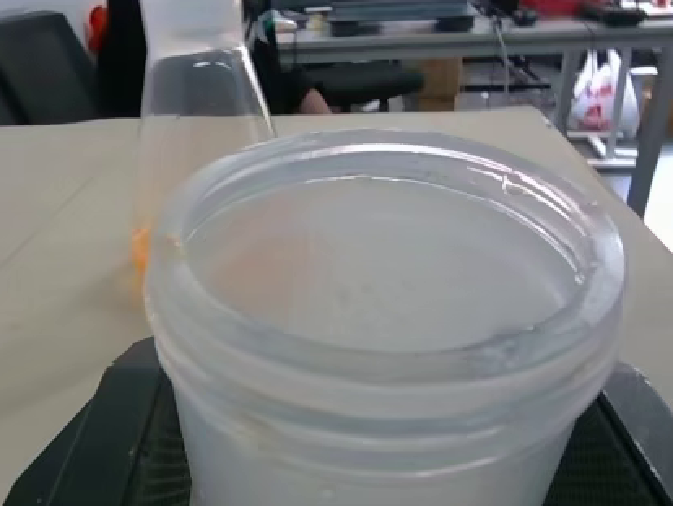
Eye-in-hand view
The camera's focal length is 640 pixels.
> If I'm looking through this camera, how far away is pixel 551,189 in cm?
about 8.1 cm
> Depth of pixel 122,410 from the viewer in cm?
about 6.8 cm
> Estimate the camera's range to pixel 210,223. [cm]
about 7.9 cm
> Tell which is farther away: pixel 218,179 or pixel 534,428.
pixel 218,179
> For this image, determine the depth of pixel 571,358. [cm]
about 6.3 cm
> I want to know how far pixel 530,425 is from the camera. [cm]
about 6.3 cm
